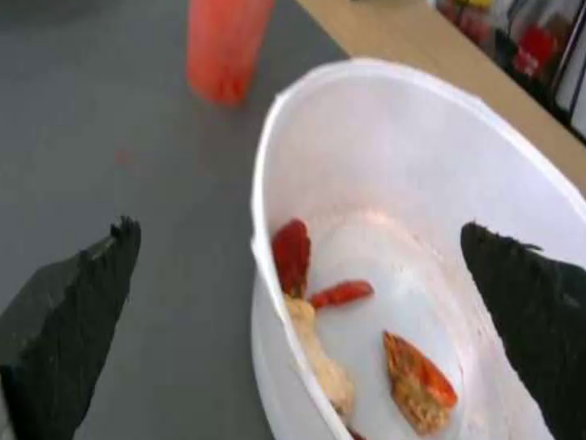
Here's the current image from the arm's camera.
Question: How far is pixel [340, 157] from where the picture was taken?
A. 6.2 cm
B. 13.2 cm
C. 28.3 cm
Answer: C. 28.3 cm

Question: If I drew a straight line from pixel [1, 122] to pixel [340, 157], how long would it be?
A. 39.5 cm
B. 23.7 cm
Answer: B. 23.7 cm

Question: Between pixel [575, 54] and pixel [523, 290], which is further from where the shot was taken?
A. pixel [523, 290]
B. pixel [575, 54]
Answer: B. pixel [575, 54]

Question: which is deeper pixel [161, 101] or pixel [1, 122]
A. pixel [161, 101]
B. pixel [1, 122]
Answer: A. pixel [161, 101]

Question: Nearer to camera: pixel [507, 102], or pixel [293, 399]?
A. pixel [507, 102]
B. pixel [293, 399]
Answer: B. pixel [293, 399]

